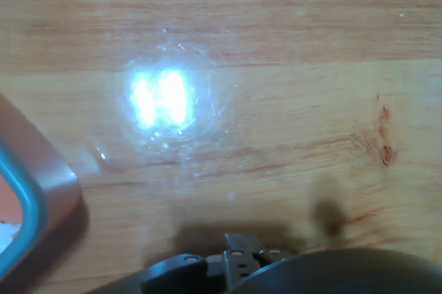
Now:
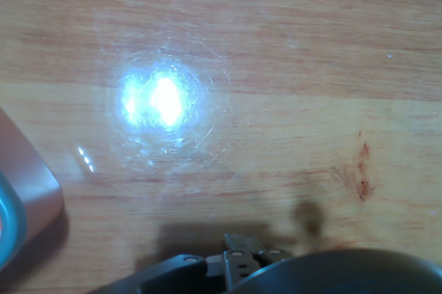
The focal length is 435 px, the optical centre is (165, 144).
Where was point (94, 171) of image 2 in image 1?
[108, 158]
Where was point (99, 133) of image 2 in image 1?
[111, 119]
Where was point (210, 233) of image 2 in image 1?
[232, 212]
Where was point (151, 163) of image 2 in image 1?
[165, 145]
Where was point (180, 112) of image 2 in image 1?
[191, 91]
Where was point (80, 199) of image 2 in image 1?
[98, 187]
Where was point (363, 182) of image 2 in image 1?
[385, 147]
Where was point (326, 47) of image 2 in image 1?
[336, 12]
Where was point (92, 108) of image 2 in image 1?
[101, 95]
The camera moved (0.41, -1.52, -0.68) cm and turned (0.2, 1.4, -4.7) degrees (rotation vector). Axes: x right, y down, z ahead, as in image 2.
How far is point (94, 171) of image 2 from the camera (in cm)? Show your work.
Same point in image 1: (108, 158)
Lens distortion: small
Corrected for the turn = (108, 158) rotated by (-0.2, -1.4, 4.7) degrees = (96, 154)
Disparity in y = 154 - 171 = -17 px
Pixels from centre = 154 - 144 = 10 px
Depth = (focal length * move down - pixels from centre * move ahead) / disparity = (435 * (-1.52) - 10 * (-0.68)) / (-17) = (-661.2 - (-6.8)) / (-17) = -654.4 / (-17) = 38.5 cm
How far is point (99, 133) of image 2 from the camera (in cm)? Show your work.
Same point in image 1: (111, 119)
Lens distortion: small
Corrected for the turn = (111, 119) rotated by (-0.2, -1.4, 4.7) degrees = (102, 116)
Disparity in y = 116 - 133 = -17 px
Pixels from centre = 116 - 144 = -28 px
Depth = (focal length * move down - pixels from centre * move ahead) / disparity = (435 * (-1.52) - (-28) * (-0.68)) / (-17) = (-661.2 - 19.04) / (-17) = -680.24 / (-17) = 40.0 cm
